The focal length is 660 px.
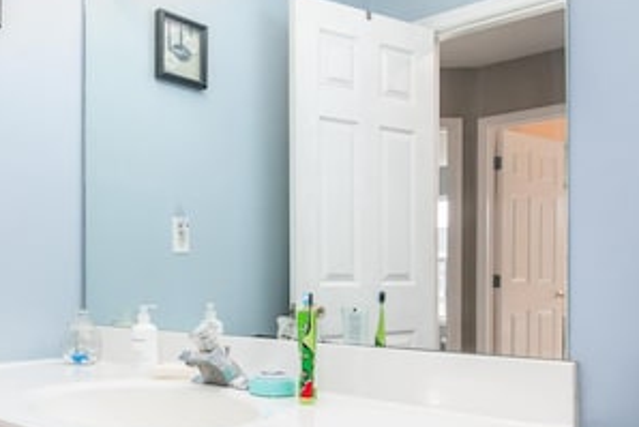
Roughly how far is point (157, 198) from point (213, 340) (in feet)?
1.70

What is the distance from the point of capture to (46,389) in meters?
1.24

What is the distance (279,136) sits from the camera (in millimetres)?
1500

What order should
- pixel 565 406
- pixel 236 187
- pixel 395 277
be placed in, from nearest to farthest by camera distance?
1. pixel 565 406
2. pixel 395 277
3. pixel 236 187

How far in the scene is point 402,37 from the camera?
1320 millimetres

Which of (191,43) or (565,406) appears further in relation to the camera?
(191,43)

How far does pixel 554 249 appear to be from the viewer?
112 cm

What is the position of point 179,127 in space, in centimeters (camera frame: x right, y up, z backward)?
(-37, 22, -170)

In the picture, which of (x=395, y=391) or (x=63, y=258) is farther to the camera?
(x=63, y=258)

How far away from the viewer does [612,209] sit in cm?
107

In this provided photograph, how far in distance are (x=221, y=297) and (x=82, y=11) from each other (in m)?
0.92

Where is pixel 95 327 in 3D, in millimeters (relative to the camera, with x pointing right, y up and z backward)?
(-613, -309, -1696)

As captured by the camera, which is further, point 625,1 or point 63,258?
point 63,258

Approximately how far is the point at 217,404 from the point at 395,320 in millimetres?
375

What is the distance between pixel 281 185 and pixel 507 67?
51cm

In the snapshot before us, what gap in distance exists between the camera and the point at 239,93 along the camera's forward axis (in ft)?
5.20

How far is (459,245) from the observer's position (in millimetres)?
1222

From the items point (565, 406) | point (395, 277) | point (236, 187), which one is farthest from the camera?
point (236, 187)

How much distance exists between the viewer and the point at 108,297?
5.66ft

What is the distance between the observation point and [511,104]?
3.91ft

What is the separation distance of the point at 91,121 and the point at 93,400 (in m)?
0.83

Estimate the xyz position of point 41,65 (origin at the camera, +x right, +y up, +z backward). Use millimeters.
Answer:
(-738, 394, -1690)

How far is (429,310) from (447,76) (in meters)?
0.42
